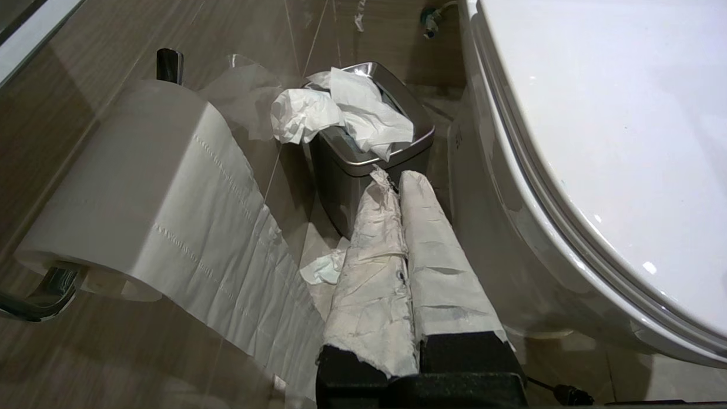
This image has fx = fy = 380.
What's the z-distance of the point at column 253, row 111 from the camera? Approximately 0.505 meters.
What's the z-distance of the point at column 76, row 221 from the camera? Approximately 0.159 meters.
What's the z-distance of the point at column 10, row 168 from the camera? Approximately 0.195 meters.
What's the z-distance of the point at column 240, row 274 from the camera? Approximately 0.267 meters.
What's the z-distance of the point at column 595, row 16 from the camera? Approximately 0.503 meters.
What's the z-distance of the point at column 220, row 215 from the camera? Approximately 0.225 meters.
